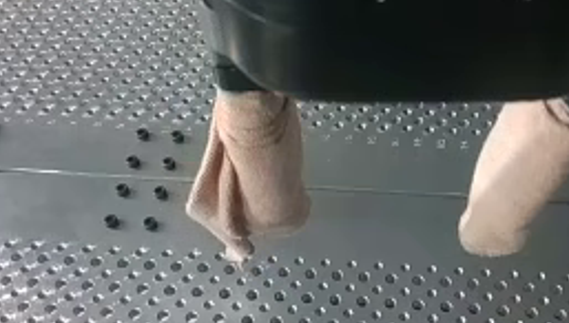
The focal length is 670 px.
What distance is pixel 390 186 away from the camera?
0.550m

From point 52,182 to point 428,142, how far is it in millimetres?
317

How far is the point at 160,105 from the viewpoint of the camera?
0.628 metres

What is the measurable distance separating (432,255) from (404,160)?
9.6cm

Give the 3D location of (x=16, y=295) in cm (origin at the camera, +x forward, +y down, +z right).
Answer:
(51.2, 9.7, -19.3)

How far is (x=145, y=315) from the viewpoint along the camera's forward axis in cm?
49.3

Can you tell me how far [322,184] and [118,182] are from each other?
0.550ft

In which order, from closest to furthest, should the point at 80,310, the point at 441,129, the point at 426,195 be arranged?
the point at 80,310, the point at 426,195, the point at 441,129

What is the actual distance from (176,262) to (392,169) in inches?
7.52

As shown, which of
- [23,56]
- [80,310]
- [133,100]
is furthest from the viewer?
[23,56]

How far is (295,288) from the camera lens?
497 mm

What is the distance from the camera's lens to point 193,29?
27.23 inches

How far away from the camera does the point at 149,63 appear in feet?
2.179

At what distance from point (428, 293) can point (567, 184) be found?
0.525 ft

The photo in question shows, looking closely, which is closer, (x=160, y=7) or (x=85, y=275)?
(x=85, y=275)

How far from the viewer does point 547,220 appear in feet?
1.702

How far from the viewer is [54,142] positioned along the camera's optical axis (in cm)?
60.5

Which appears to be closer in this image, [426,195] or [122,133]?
[426,195]

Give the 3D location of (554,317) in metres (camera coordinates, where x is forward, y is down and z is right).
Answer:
(0.467, 0.112, 0.193)

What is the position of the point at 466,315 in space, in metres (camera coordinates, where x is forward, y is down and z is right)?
(0.473, 0.111, 0.130)

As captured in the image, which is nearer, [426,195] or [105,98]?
[426,195]

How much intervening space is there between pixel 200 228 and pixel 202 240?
11 mm

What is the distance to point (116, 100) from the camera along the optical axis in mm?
634
